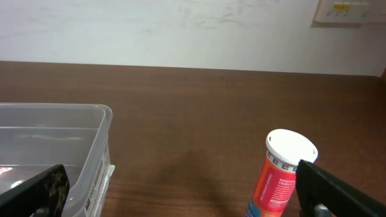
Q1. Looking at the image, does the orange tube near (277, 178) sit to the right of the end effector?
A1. Yep

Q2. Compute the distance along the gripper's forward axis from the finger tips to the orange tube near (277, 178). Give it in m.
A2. About 0.048 m.

